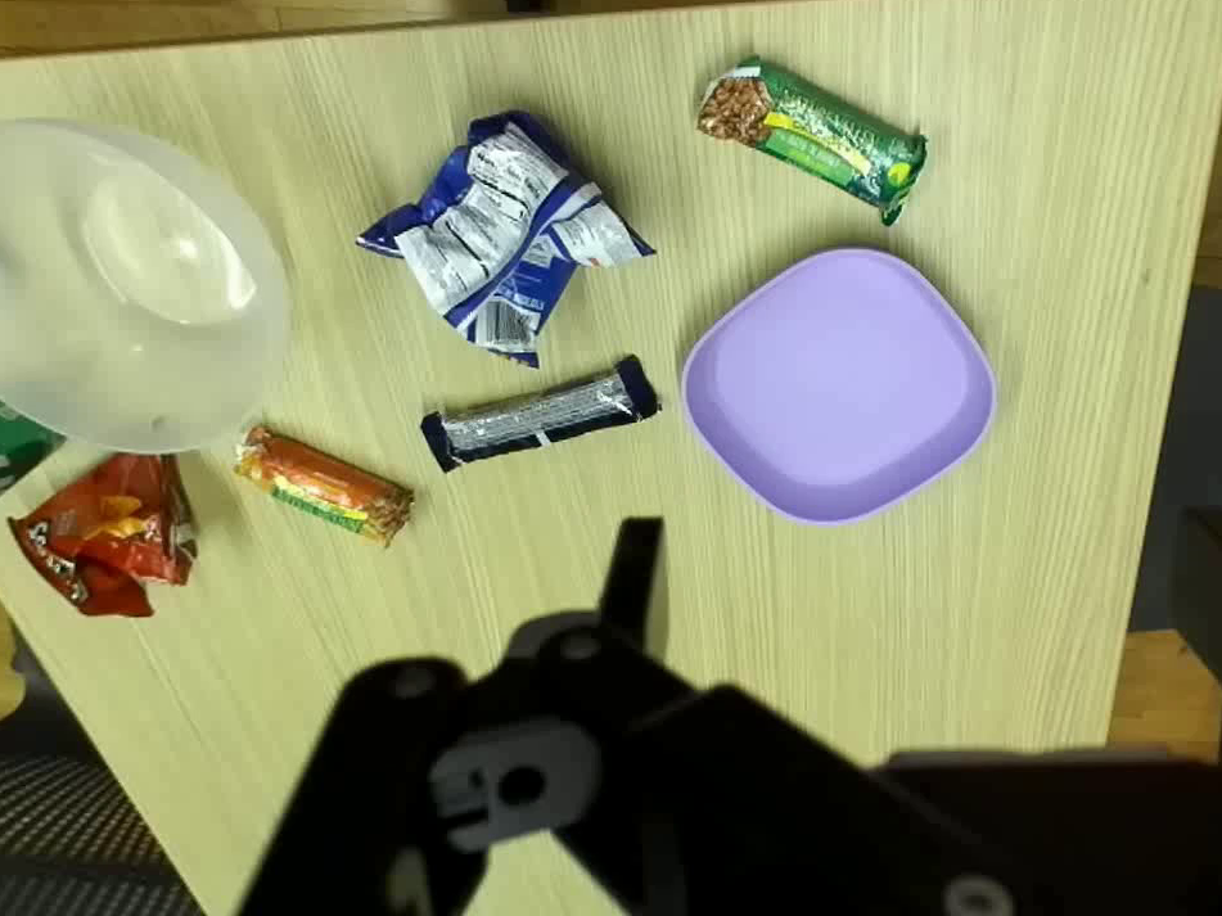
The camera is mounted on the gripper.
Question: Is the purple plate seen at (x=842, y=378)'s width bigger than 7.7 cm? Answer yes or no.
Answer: Yes.

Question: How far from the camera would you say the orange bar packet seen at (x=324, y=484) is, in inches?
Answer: 26.3 in.

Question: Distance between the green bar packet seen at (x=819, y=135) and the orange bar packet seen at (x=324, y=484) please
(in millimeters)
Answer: 421 mm.

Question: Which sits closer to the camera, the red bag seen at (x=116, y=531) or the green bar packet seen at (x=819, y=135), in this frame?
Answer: The green bar packet.

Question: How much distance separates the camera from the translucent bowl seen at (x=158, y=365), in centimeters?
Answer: 61.4 cm.

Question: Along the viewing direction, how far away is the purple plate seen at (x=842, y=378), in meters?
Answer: 0.637 m.

